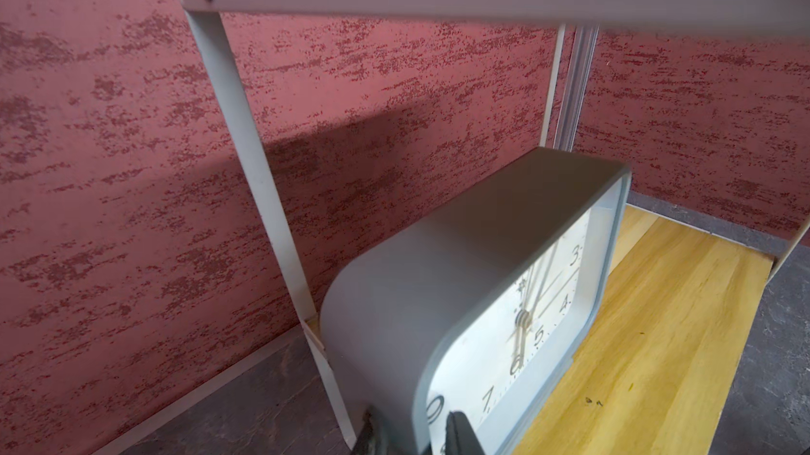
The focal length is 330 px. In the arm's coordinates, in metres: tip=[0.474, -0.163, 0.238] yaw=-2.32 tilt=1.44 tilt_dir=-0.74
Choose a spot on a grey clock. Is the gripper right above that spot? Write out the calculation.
Grey clock: at (457, 267)
Where the gripper would land: (416, 428)
Gap right in the image ≈ 0.013 m
Gap up in the image ≈ 0.024 m
Image right, in the arm's axes = (cos(yaw), sin(yaw)) = (cos(-2.32), sin(-2.32)) = (-0.681, -0.732)
Image up, in the arm's axes = (-sin(yaw), cos(yaw)) = (0.732, -0.681)
Move = gap right · image right + gap up · image up = 0.013 · (-0.681, -0.732) + 0.024 · (0.732, -0.681) = (0.009, -0.026) m
New position = tip + move = (0.474, -0.163) + (0.009, -0.026) = (0.483, -0.189) m
Distance to move = √(0.009² + (-0.026)²) = 0.028 m
Lined up (within 0.02 m)? 0.028 ≥ 0.02, so no
